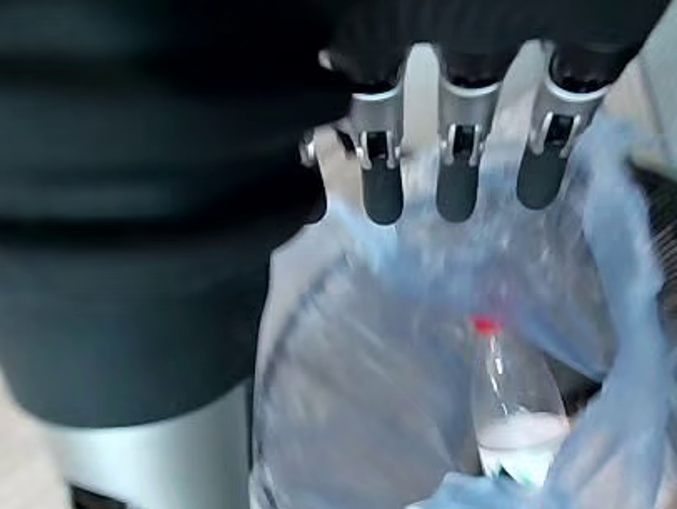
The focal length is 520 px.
> In this picture, how far from the camera is the point at (124, 276), in inches? A rough figure will do. Number only.
3
> How far into the scene is the point at (19, 35), counting from the camera, in inches? A rough figure will do. Number only.
3
> distance from camera to the point at (140, 159), in inches? A rough figure will do. Number only.
3
> Could you check if the point at (107, 95) is closer to the camera than 6.3 inches? (yes/no)
Yes.
> Report the depth value at the point at (137, 105). I need it in inches. A rough figure will do. Number only.
3
> In three-dimensional space, how far apart are the point at (124, 276) and the point at (137, 105), in inches? A rough figure will do. Number only.
1
> Tell me: the point at (47, 54) or the point at (369, 124), which is nearer the camera?
point at (47, 54)
